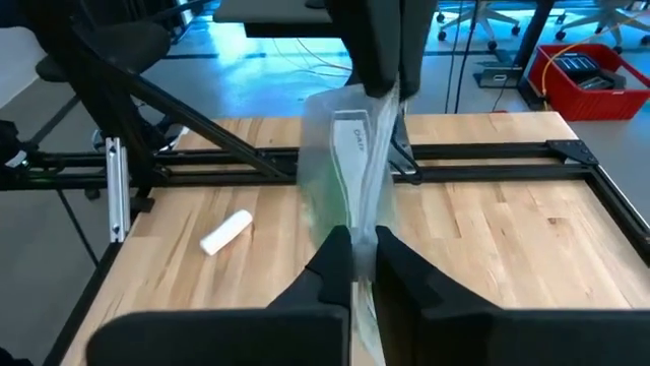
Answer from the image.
[INFO] estimated depth of the spot at 75,261: 1.28 m
[INFO] distance from camera to the spot at 280,102: 2.09 m
[INFO] camera range to the spot at 493,236: 0.47 m
[INFO] the spot at 121,26 depth value: 1.41 m
[INFO] the spot at 453,75 / the spot at 192,50 distance: 2.04 m
[INFO] measured distance the spot at 121,26 to the spot at 493,236: 1.66 m
